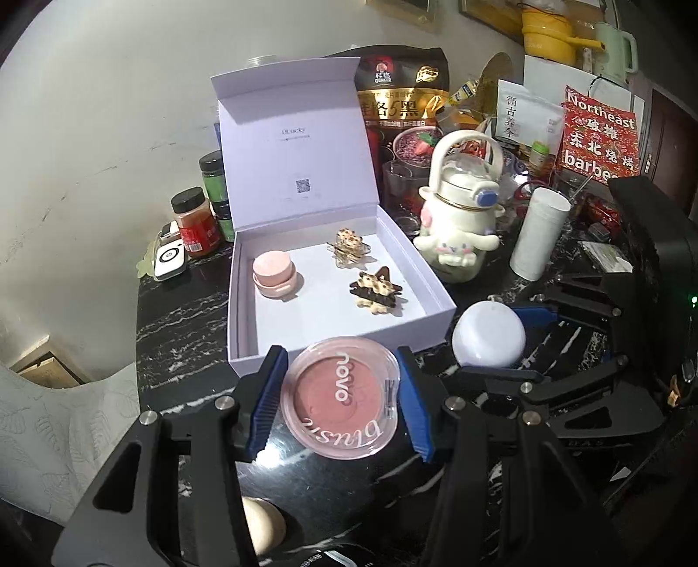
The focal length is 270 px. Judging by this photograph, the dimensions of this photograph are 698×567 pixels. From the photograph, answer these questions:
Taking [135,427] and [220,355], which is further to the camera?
[220,355]

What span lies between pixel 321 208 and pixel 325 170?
0.06 meters

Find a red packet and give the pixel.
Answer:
[600, 135]

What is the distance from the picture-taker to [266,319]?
0.32 metres

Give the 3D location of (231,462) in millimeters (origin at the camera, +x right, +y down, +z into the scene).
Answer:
(-29, 49, 55)

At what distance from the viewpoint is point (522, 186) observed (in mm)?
361

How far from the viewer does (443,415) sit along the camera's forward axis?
72 millimetres

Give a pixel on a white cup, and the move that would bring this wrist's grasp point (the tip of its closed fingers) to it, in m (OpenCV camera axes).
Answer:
(539, 233), offset (0.283, -0.099, 0.170)

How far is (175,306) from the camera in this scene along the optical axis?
13.59 inches

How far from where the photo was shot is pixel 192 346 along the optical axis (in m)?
0.29

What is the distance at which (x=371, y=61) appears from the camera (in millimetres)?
344

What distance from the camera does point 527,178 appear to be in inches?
15.22

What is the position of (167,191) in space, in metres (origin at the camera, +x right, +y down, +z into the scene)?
(-0.353, -0.180, 0.444)

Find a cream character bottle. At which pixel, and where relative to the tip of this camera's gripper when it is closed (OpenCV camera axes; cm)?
[463,223], offset (13.8, -9.8, 14.4)

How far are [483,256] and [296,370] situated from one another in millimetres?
307

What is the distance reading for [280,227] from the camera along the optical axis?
385 mm

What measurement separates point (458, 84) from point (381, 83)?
411mm

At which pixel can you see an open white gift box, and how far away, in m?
(340,271), 0.378 m

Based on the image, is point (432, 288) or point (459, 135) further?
point (432, 288)

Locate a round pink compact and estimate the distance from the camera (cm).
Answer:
[340,399], 10.3 cm

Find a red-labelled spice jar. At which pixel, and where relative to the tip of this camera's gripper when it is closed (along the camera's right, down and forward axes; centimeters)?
(194,220), offset (-23.6, -13.0, 25.2)

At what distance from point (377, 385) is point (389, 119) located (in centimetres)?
43.9

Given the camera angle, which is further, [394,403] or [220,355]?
[220,355]
